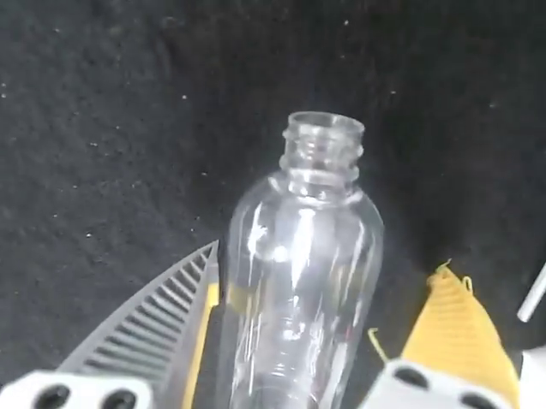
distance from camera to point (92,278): 0.149 metres
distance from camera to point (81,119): 0.124 metres
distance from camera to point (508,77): 0.109 metres
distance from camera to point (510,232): 0.126 metres
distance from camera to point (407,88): 0.112 metres
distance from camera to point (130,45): 0.114 metres
